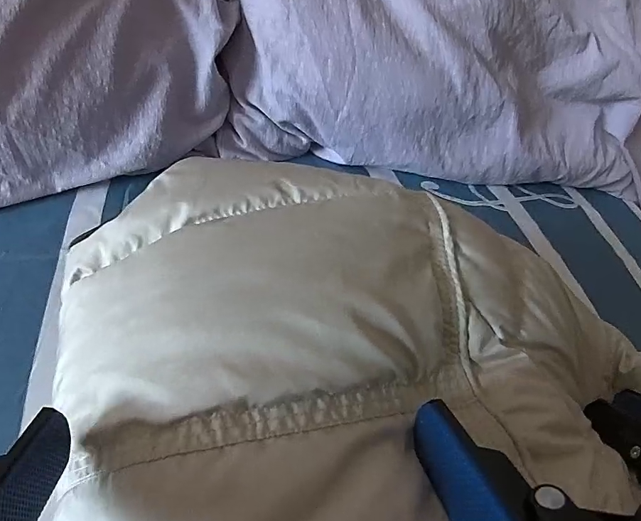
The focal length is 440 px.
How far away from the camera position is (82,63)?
0.27 m

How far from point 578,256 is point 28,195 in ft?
1.61

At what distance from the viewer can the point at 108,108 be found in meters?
0.29

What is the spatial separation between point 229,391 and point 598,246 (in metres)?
0.42

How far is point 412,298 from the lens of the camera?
0.419ft

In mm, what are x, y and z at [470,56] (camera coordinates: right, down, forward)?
(129, -166, 322)

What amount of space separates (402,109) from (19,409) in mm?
345

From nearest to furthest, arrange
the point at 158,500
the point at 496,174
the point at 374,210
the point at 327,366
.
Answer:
the point at 158,500, the point at 327,366, the point at 374,210, the point at 496,174

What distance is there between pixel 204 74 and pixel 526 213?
321mm

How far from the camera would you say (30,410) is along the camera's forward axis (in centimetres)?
18.9

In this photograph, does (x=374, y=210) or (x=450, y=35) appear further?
(x=450, y=35)

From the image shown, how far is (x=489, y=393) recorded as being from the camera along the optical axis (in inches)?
4.85

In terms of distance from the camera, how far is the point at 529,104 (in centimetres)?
37.8

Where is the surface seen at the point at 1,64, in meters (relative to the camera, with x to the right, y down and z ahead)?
(-0.218, -0.147, 0.230)

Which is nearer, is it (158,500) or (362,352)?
(158,500)

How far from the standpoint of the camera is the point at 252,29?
317mm

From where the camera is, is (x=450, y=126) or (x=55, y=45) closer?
(x=55, y=45)

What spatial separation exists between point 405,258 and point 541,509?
0.269ft

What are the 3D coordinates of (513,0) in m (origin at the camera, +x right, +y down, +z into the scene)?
(0.179, -0.226, 0.313)

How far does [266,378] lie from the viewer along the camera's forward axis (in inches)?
4.22

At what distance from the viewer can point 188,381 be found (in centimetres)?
10.5

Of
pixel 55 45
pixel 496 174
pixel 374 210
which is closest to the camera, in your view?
pixel 374 210

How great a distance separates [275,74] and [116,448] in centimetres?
30.9
